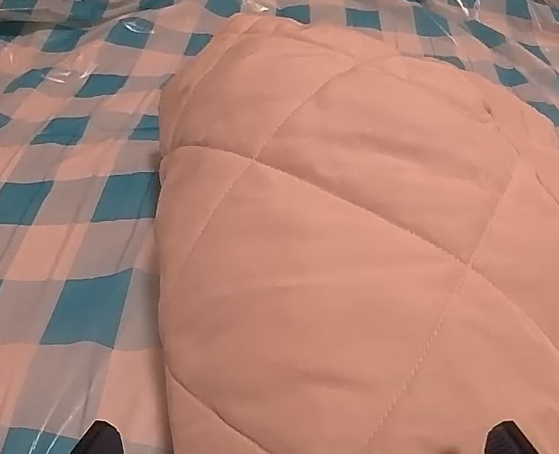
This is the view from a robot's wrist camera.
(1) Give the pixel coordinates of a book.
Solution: Not found
